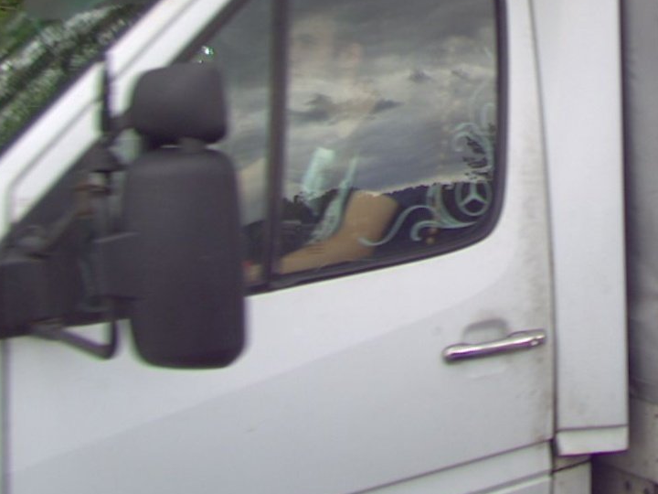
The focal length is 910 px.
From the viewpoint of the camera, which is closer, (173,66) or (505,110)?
(173,66)

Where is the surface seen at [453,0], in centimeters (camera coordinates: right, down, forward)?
(29, -56, 211)

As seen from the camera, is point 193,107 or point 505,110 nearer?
point 193,107

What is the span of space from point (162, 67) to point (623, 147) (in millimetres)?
1004

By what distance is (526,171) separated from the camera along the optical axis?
2.09m

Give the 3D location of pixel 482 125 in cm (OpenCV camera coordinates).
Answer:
(38, -29, 227)

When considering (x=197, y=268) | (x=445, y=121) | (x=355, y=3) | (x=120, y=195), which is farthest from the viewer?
(x=197, y=268)

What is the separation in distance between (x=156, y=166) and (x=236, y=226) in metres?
1.92

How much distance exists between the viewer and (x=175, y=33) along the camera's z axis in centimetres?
328

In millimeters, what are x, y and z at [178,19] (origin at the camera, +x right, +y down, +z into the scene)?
(-502, -748, 3235)

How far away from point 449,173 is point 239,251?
1587mm

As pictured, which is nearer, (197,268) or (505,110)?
(505,110)

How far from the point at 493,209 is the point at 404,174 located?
40cm

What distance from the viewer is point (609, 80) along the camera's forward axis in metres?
1.99

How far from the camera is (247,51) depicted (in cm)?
169

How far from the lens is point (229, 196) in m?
1.73

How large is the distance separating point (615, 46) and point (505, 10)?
378 millimetres

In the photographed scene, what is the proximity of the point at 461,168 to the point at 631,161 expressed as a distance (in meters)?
0.40

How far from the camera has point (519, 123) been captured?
2217mm

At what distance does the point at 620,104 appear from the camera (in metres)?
1.95

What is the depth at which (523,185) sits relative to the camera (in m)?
2.14

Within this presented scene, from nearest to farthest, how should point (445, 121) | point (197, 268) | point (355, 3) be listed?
point (355, 3) < point (445, 121) < point (197, 268)

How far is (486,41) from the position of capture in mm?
2365
